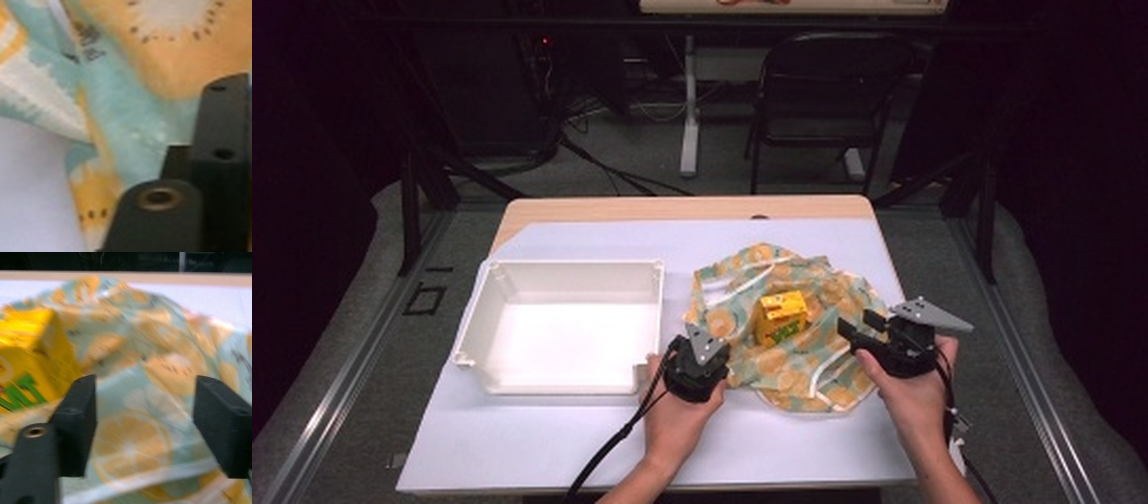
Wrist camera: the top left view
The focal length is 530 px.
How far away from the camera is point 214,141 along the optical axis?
0.261ft

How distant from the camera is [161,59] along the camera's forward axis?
11.1cm

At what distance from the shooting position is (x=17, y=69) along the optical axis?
11.6cm

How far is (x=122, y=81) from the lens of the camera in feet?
0.372

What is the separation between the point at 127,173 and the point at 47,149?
5.5 centimetres

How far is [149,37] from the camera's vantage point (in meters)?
0.114

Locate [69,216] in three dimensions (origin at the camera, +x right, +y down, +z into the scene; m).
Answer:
(-0.013, 0.022, 0.137)

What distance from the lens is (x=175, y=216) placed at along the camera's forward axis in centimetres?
6.8

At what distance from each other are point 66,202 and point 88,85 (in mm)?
38

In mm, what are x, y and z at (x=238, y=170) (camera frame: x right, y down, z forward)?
(16, 6, 74)

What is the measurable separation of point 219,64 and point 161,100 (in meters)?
0.014

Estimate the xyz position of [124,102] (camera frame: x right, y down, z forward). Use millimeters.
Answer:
(0, -5, 110)

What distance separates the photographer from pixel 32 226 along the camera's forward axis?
0.451 feet

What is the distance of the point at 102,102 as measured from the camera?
0.110 m

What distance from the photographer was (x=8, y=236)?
137 mm
